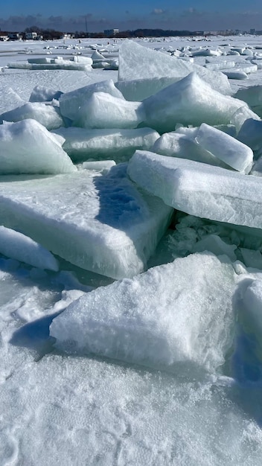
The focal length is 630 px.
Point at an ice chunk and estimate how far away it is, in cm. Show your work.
Position in the image: (157, 316)
Edge pixels: (51, 334), (230, 304)
Size in the image = √((230 - 51)² + (334 - 304)²) = 181 px
Physical size ≈ 80.0 cm
Distance from the camera = focal length · physical size / size in the image = 630 · 80.0 / 181 = 278.5 cm
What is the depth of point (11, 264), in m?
3.480
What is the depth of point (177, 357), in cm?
269.8
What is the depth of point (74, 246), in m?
3.374
